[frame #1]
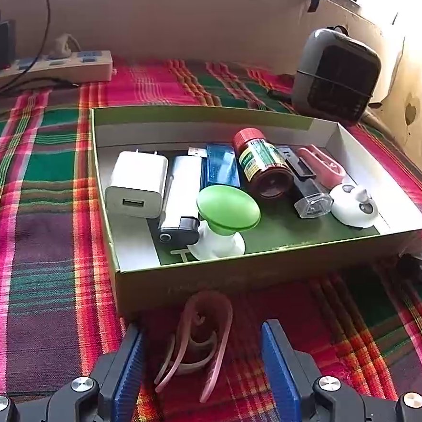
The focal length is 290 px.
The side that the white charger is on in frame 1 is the left.
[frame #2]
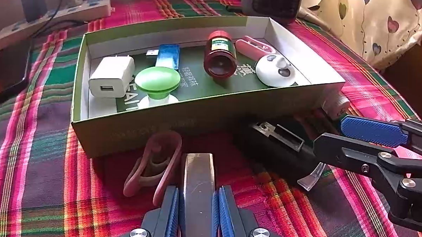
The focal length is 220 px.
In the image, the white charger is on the left.
